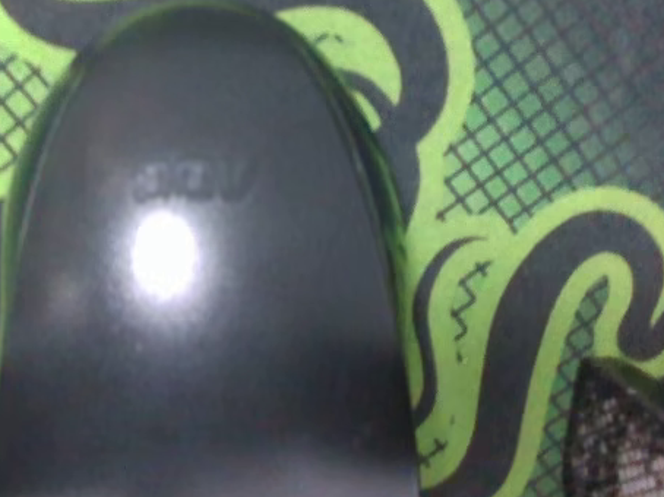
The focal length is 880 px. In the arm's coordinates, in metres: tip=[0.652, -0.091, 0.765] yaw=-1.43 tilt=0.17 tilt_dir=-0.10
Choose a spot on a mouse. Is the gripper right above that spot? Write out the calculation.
Mouse: pixel (201, 291)
Spot straight below the gripper: (240, 434)
Gap right in the image ~ -0.006 m
Gap up in the image ~ 0.024 m
Image right, in the arm's axes = (cos(yaw), sin(yaw)) = (cos(-1.43), sin(-1.43)) = (0.140, -0.990)
Image up, in the arm's axes = (-sin(yaw), cos(yaw)) = (0.990, 0.140)
Move = gap right * image right + gap up * image up = -0.006 * (0.140, -0.990) + 0.024 * (0.990, 0.140) = (0.023, 0.009) m
Target = tip + move = (0.652, -0.091) + (0.023, 0.009) = (0.675, -0.082) m
Length of the move = sqrt(0.023**2 + 0.009**2) = 0.025 m
Lined up (within 0.02 m)? 0.025 >= 0.02, so no
